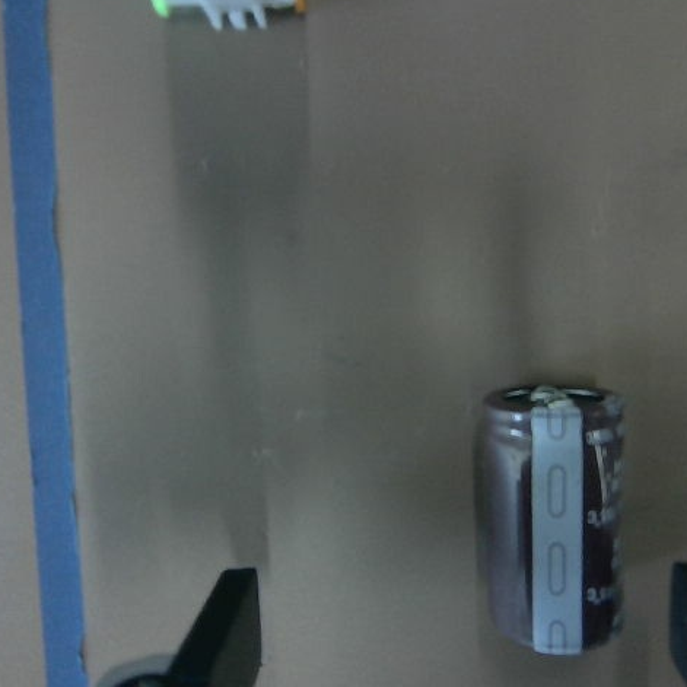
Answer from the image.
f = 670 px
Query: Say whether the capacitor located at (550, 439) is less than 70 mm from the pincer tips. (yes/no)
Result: Yes.
